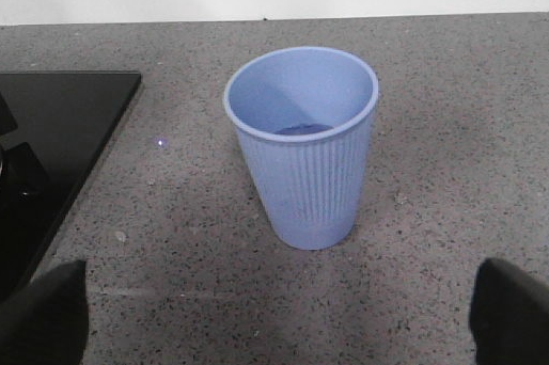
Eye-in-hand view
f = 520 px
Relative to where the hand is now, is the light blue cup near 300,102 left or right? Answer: Confirmed: right.
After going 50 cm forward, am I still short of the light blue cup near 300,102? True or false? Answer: False.
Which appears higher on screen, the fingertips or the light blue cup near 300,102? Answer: The light blue cup near 300,102 is higher in the frame.
